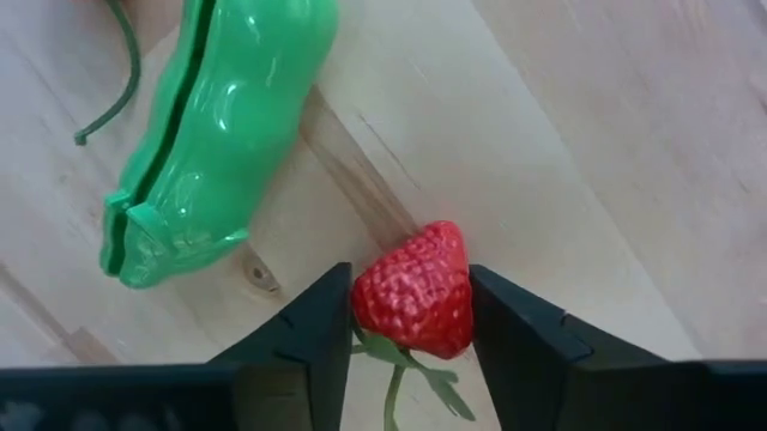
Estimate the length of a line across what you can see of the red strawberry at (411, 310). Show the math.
Physical size ≈ 2.8 cm
Edge pixels: (407, 240), (414, 349)
Size in the image = sqrt((414 - 407)^2 + (349 - 240)^2) = 109 px
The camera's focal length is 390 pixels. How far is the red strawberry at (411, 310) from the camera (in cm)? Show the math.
Distance from the camera = focal length * physical size / size in the image = 390 * 2.8 / 109 = 10.0 cm
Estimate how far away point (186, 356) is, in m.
0.131
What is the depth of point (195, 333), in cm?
12.9
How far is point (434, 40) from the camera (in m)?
0.104
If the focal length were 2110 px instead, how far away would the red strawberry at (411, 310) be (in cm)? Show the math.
Distance from the camera = focal length * physical size / size in the image = 2110 * 2.8 / 109 = 54.2 cm
